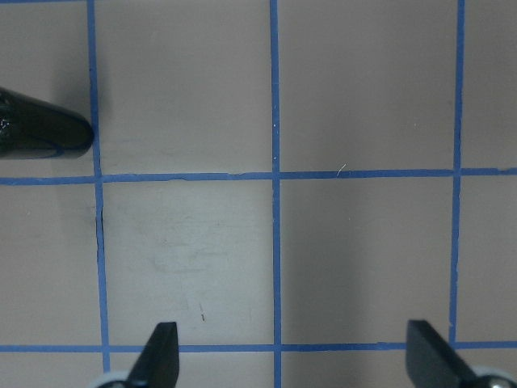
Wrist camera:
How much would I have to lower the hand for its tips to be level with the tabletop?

About 347mm

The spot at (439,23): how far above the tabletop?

About 0mm

